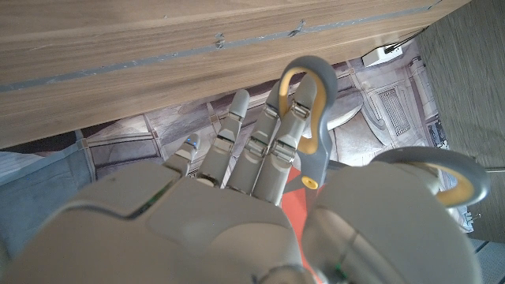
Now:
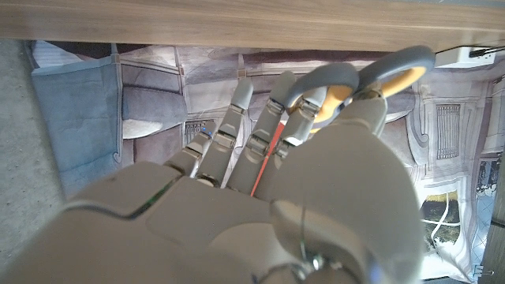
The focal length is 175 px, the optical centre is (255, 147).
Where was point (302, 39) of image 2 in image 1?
[259, 75]
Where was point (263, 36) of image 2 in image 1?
[226, 82]
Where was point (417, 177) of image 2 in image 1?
hidden
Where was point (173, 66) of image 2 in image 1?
[146, 132]
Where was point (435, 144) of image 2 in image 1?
[391, 124]
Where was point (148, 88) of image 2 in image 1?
[124, 161]
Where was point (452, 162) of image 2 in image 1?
[409, 134]
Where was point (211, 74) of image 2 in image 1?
[185, 128]
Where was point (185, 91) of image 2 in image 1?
[162, 151]
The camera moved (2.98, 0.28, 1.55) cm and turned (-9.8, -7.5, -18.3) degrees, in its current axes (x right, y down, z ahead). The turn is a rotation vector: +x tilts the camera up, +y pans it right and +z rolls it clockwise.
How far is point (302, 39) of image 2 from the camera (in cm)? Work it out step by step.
Match in image 1: (259, 75)
Lens distortion: small, but non-square pixels can throw off triangulation
Estimated depth ≈ 48.5 cm
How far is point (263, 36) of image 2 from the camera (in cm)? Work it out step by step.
Match in image 1: (226, 82)
Lens distortion: small, but non-square pixels can throw off triangulation
Estimated depth ≈ 46.0 cm
